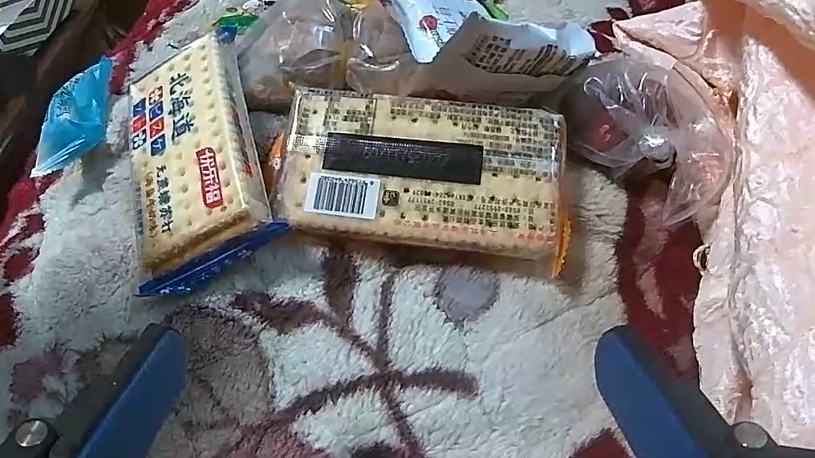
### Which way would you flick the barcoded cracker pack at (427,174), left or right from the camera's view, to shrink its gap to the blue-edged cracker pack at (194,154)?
left

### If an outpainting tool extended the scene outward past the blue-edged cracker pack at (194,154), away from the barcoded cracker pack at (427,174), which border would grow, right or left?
left

